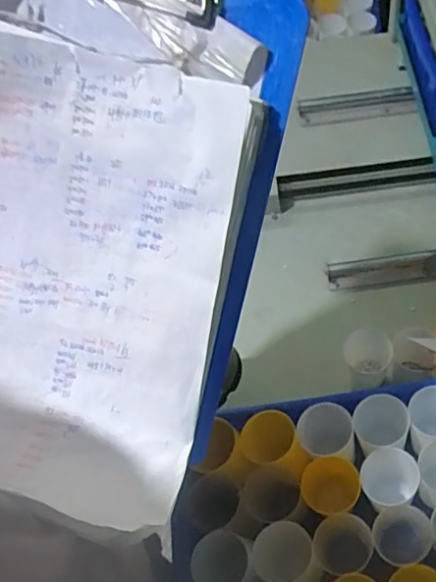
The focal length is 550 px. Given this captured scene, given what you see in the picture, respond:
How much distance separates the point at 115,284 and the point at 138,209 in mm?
50

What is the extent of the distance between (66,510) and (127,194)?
0.201m

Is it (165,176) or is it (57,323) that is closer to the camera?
(165,176)

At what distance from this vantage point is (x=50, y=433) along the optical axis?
39.5 centimetres

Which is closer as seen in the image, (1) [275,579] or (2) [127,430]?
(2) [127,430]

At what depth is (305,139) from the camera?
3.356 ft

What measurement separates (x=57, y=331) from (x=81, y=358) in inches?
0.95

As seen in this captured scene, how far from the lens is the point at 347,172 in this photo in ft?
3.107

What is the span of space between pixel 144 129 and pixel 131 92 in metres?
0.022

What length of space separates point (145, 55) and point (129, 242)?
111mm

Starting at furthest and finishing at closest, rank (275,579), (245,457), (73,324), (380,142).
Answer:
1. (380,142)
2. (245,457)
3. (275,579)
4. (73,324)

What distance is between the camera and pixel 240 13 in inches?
14.21

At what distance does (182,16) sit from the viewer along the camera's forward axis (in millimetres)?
362

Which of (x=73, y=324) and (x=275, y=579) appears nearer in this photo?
(x=73, y=324)

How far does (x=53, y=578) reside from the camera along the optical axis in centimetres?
33.6

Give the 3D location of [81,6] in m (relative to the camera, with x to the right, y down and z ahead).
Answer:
(-0.077, -0.168, 0.387)

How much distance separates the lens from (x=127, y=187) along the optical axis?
0.368 meters

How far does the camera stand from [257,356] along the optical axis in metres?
0.833

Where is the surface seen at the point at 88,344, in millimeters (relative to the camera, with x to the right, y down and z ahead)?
(-83, 39, 390)

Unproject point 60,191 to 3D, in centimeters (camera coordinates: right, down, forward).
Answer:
(-9.3, -5.8, 38.4)

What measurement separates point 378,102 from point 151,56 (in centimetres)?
75.8

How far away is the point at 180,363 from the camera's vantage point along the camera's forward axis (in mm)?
368

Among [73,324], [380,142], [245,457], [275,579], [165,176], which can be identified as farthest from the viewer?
[380,142]
